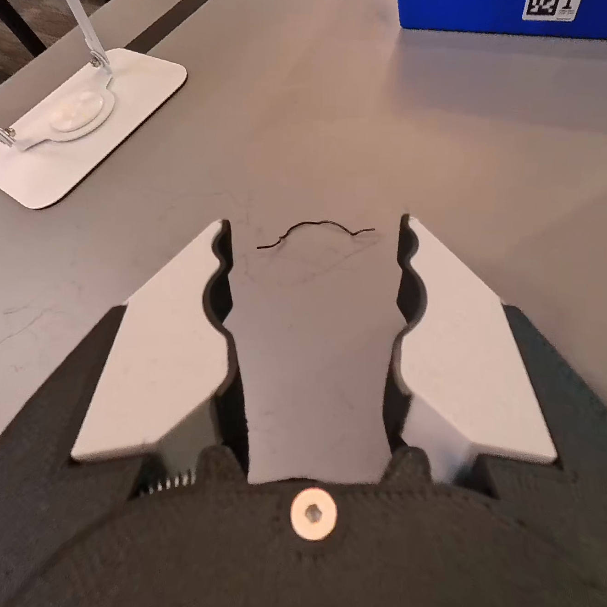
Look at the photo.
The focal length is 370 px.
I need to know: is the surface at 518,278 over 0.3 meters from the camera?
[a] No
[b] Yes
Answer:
a
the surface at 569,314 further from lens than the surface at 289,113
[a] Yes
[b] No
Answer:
b
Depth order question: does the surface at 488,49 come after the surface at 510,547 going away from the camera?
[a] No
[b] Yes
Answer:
b
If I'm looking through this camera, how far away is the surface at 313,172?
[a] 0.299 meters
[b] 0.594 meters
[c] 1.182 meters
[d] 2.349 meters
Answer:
a
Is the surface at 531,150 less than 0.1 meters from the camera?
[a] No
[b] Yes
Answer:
a
